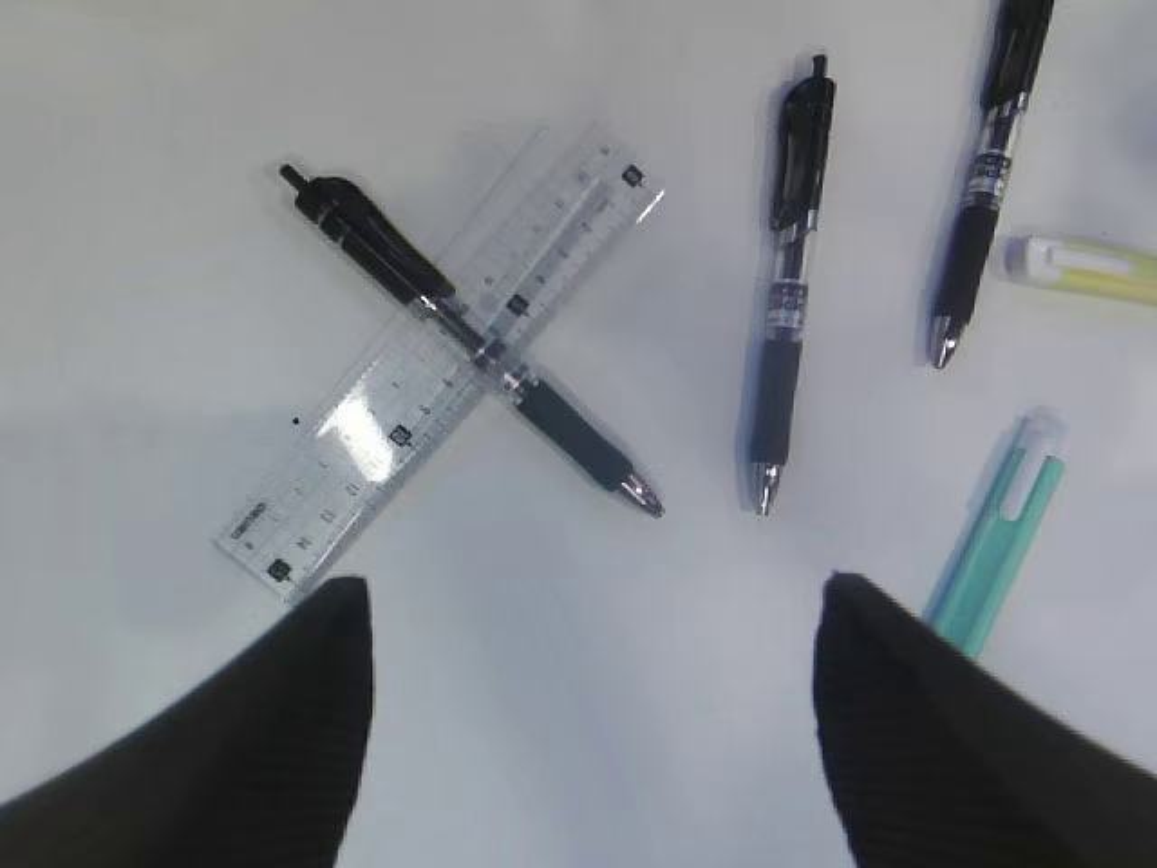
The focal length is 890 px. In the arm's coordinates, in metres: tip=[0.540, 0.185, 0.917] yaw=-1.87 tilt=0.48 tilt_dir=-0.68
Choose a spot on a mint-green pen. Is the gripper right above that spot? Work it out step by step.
Mint-green pen: at (1000, 541)
Going straight down, the gripper lands at: (498, 546)
Error right in the image ~ 0.157 m
Error up in the image ~ 0.000 m
Image right, in the arm's axes = (cos(yaw), sin(yaw)) = (cos(-1.87), sin(-1.87)) = (-0.295, -0.956)
Image up, in the arm's axes = (-sin(yaw), cos(yaw)) = (0.956, -0.295)
Move = error right * image right + error up * image up = 0.157 * (-0.295, -0.956) + 0.000 * (0.956, -0.295) = (-0.046, -0.150) m
New position = tip + move = (0.540, 0.185) + (-0.046, -0.150) = (0.494, 0.035) m
Length of the move = sqrt((-0.046)**2 + (-0.150)**2) = 0.157 m
Lined up (within 0.02 m)? 0.157 >= 0.02, so no
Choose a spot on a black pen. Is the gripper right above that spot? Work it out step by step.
Black pen: at (561, 420)
Going straight down, the gripper lands at: (498, 546)
Error right in the image ~ 0.017 m
Error up in the image ~ 0.037 m
Image right, in the arm's axes = (cos(yaw), sin(yaw)) = (cos(-1.87), sin(-1.87)) = (-0.295, -0.956)
Image up, in the arm's axes = (-sin(yaw), cos(yaw)) = (0.956, -0.295)
Move = error right * image right + error up * image up = 0.017 * (-0.295, -0.956) + 0.037 * (0.956, -0.295) = (0.030, -0.027) m
New position = tip + move = (0.540, 0.185) + (0.030, -0.027) = (0.570, 0.158) m
Length of the move = sqrt(0.030**2 + (-0.027)**2) = 0.040 m
Lined up (within 0.02 m)? 0.040 >= 0.02, so no
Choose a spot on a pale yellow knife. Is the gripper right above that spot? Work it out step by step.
Pale yellow knife: at (1083, 268)
Going straight down, the gripper lands at: (498, 546)
Error right in the image ~ 0.189 m
Error up in the image ~ 0.089 m
Image right, in the arm's axes = (cos(yaw), sin(yaw)) = (cos(-1.87), sin(-1.87)) = (-0.295, -0.956)
Image up, in the arm's axes = (-sin(yaw), cos(yaw)) = (0.956, -0.295)
Move = error right * image right + error up * image up = 0.189 * (-0.295, -0.956) + 0.089 * (0.956, -0.295) = (0.029, -0.207) m
New position = tip + move = (0.540, 0.185) + (0.029, -0.207) = (0.569, -0.022) m
Length of the move = sqrt(0.029**2 + (-0.207)**2) = 0.209 m
Lined up (within 0.02 m)? 0.209 >= 0.02, so no
